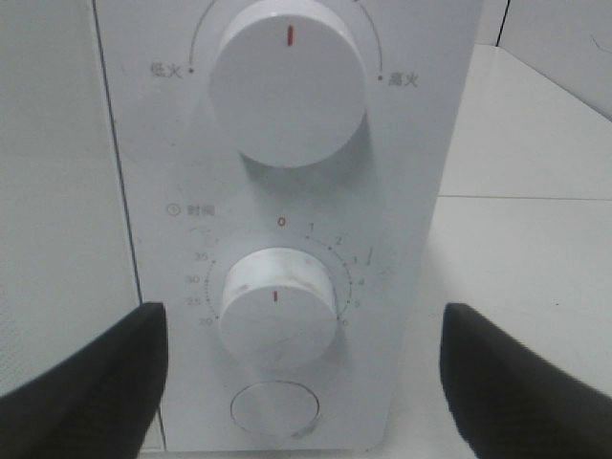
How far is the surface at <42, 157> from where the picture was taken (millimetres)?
around 136 mm

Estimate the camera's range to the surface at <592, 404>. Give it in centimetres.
around 7.6 cm

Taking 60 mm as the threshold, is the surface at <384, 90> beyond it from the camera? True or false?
true

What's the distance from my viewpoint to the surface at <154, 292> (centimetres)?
around 16.2 cm

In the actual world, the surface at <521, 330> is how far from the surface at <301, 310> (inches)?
around 8.7 in

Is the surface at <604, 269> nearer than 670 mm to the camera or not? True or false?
true

